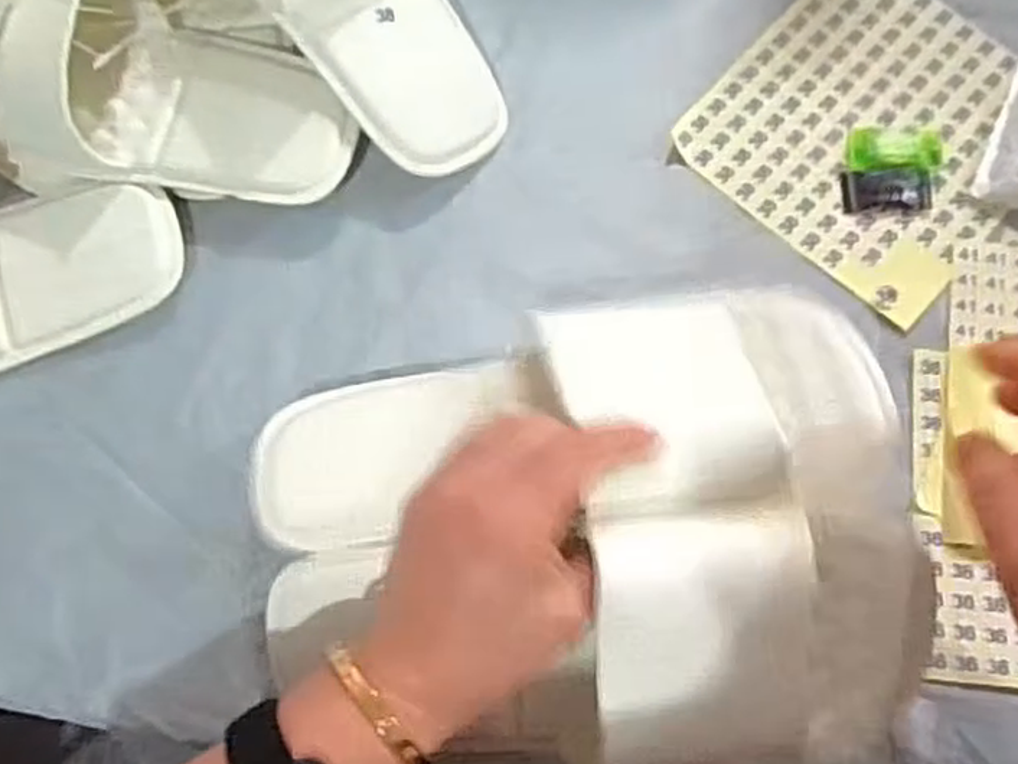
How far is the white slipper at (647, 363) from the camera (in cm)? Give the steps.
Edges: (251, 453), (891, 390)
Actual size parallel to the image plane: about 27.6 cm
Size in pixels = sqrt((891 - 251)^2 + (453 - 390)^2) = 643 px
Focal length: about 960 px
Distance from the camera = focal length * actual size / size in pixels = 960 * 27.6 / 643 = 41.2 cm
